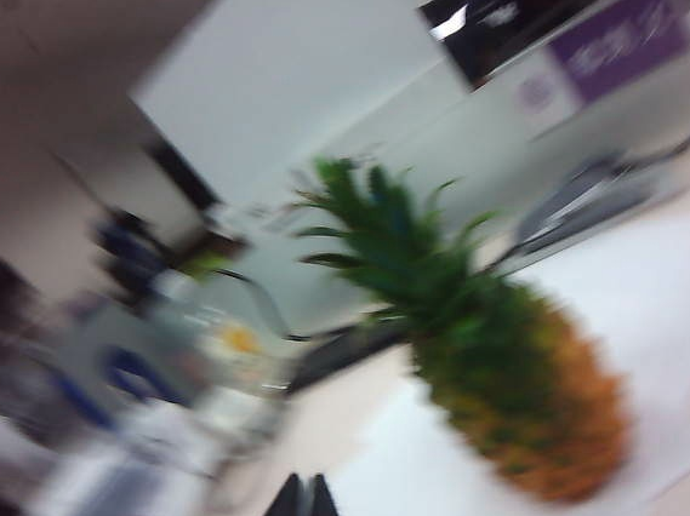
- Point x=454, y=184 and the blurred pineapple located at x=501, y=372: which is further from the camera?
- point x=454, y=184
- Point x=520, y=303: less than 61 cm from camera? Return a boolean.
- true
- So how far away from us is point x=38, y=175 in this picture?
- 398.6 cm
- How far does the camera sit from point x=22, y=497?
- 108.6 cm
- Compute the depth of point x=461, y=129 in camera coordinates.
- 63.4 cm
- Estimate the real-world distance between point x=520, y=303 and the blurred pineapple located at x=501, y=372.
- 3.7 cm
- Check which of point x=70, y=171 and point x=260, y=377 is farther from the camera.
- point x=70, y=171
